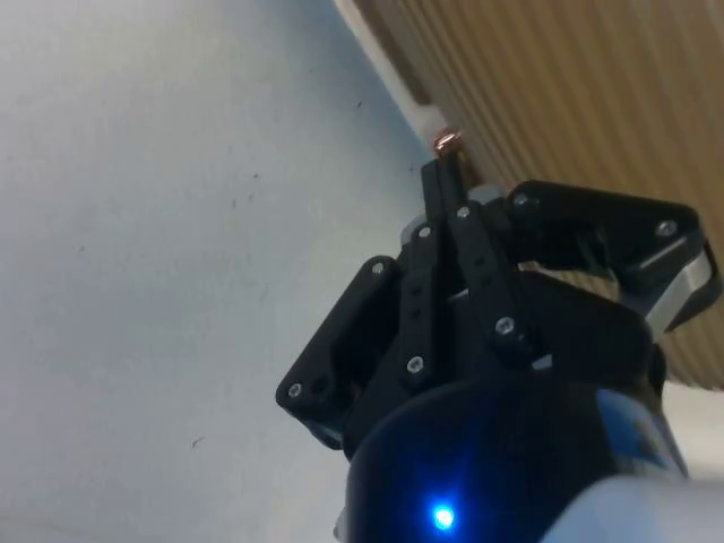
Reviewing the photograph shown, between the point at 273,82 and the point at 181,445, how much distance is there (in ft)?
1.158

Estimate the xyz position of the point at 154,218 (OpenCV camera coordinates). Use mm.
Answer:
(-151, -47, 498)

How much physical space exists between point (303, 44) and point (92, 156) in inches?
6.43

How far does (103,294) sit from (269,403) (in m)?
0.171

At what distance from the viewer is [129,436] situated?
0.623 meters

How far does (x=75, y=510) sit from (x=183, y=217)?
0.357 meters

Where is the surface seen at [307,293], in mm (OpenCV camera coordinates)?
(-45, 8, 544)

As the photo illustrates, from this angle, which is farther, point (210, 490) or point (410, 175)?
point (210, 490)

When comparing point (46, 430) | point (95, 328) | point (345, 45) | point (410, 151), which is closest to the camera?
point (345, 45)

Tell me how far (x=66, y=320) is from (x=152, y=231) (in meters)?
0.112

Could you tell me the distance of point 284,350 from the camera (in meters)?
0.576

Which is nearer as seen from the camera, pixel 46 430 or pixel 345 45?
pixel 345 45

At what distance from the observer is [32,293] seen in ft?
1.737

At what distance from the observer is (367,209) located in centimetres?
50.4

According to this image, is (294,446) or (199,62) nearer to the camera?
(199,62)

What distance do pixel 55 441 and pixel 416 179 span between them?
0.403m

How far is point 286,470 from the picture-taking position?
26.08 inches

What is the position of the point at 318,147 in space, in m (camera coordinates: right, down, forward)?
(-0.031, -0.094, 0.474)

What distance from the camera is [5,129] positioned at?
0.455 metres

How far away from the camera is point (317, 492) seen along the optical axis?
683mm

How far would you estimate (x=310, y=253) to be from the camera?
1.716ft

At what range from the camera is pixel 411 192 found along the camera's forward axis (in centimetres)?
49.8

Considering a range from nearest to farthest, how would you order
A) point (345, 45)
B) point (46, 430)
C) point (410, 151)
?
point (345, 45) → point (410, 151) → point (46, 430)
